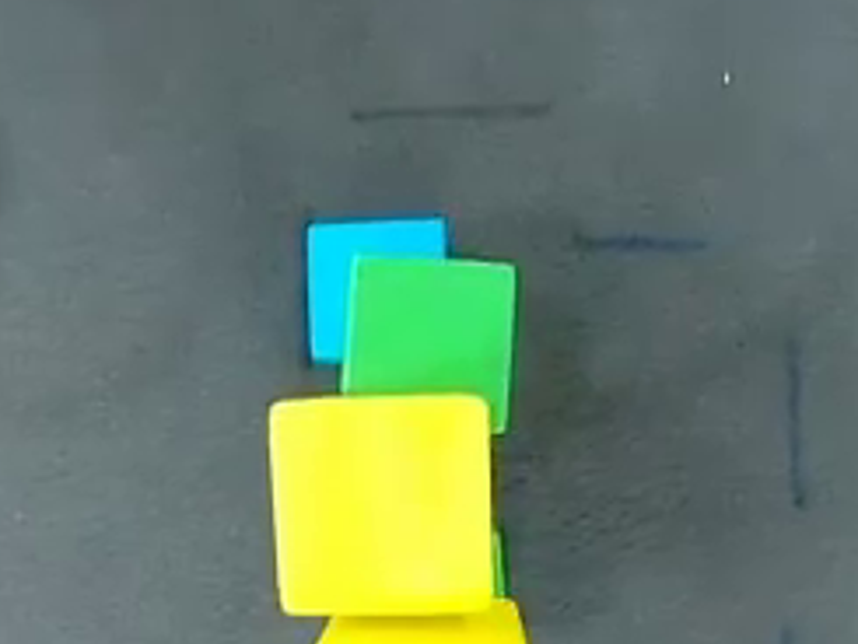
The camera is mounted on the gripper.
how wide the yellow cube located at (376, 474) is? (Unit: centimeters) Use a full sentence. The true width of the yellow cube located at (376, 474) is 2.9 cm.
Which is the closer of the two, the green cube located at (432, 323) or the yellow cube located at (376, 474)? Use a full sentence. The nearer to the camera, of the green cube located at (432, 323) and the yellow cube located at (376, 474), is the yellow cube.
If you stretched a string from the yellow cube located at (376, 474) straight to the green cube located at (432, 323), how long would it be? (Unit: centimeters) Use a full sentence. Between the yellow cube located at (376, 474) and the green cube located at (432, 323), the distance is 3.9 cm.
